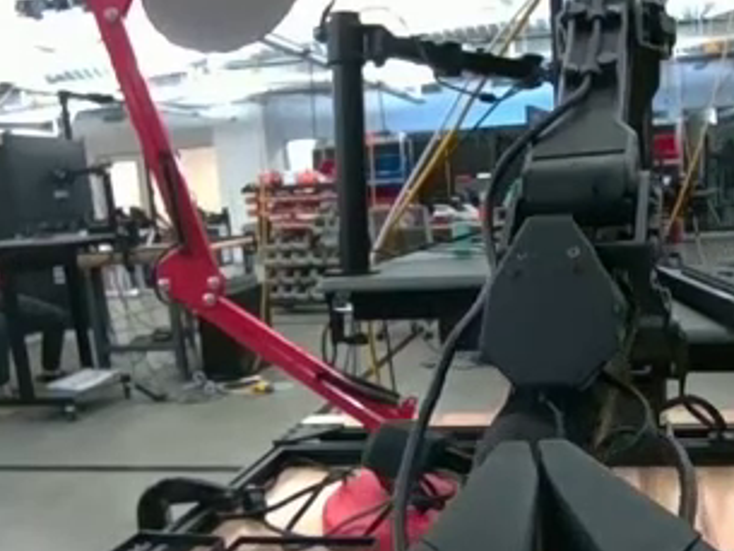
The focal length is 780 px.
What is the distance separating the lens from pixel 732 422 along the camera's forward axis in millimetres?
736

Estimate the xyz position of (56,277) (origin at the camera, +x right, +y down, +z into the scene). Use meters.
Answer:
(-1.454, 0.022, 3.907)

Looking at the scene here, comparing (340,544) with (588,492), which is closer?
(588,492)

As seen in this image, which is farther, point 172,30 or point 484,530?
point 172,30

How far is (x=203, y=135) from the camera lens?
4624 millimetres

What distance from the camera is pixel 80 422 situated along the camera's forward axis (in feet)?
10.85

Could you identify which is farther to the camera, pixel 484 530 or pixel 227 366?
pixel 227 366

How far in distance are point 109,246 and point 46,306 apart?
1.347ft

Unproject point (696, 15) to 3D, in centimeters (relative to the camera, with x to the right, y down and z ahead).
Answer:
(178.1, -140.3, 412.1)

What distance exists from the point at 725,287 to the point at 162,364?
331.9 centimetres

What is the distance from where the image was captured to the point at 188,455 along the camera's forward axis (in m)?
2.79

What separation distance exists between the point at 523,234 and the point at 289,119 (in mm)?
4261

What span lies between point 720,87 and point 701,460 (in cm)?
400.1

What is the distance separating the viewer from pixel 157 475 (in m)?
2.65

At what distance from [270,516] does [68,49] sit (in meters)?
4.56

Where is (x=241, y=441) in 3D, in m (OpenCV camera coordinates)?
(-0.443, 0.603, 2.852)

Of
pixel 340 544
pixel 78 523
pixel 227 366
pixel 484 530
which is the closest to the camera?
pixel 484 530

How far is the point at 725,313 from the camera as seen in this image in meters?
1.02

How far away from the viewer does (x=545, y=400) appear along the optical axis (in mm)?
330

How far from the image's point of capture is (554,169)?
1.144 ft

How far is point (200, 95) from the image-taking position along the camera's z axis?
4.53m

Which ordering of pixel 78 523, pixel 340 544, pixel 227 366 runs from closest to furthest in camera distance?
1. pixel 340 544
2. pixel 78 523
3. pixel 227 366

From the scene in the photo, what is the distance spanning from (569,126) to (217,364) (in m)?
3.49
